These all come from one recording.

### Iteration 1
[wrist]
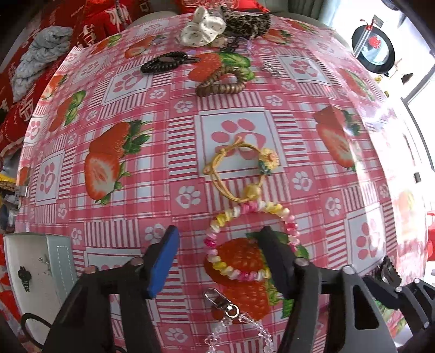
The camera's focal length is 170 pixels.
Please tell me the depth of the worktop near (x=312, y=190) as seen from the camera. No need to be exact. I'd say 133 mm.
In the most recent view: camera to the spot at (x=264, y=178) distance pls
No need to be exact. 136 mm from the camera.
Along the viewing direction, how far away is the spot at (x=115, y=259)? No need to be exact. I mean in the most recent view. The depth is 115 mm.

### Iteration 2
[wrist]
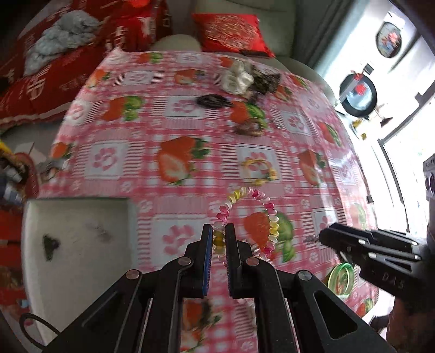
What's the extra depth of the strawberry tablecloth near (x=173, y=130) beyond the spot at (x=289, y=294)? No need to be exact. That's about 204 mm.
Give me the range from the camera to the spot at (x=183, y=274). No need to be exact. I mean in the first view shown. I'd say 115 mm.

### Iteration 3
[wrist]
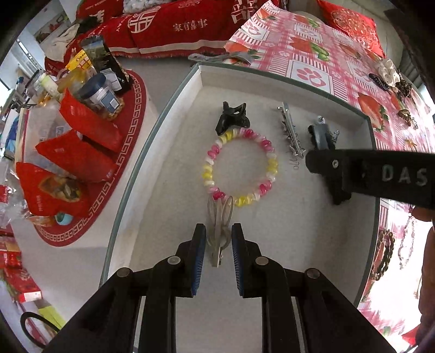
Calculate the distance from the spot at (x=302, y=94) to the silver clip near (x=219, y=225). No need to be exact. About 158 mm apart.

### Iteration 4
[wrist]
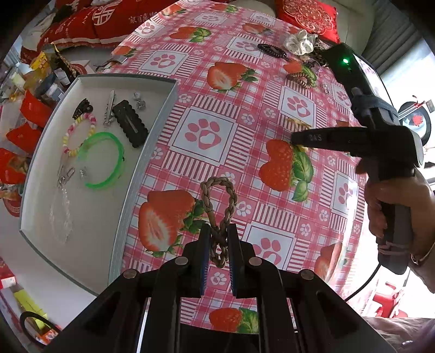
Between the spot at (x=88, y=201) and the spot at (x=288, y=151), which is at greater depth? Farther: the spot at (x=288, y=151)
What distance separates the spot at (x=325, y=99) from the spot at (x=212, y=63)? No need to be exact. Approximately 237 mm.
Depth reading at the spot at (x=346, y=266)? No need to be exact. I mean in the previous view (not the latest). 112 mm from the camera.
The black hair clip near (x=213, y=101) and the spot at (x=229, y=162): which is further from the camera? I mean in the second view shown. I think the black hair clip near (x=213, y=101).
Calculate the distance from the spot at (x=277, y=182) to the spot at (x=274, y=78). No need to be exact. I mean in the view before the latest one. About 109 mm.
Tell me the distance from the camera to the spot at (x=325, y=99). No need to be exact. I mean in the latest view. That's 263 mm.
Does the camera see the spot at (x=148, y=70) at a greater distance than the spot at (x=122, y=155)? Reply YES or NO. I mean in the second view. YES
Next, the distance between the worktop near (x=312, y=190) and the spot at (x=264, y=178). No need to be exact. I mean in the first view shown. It's about 46 mm.
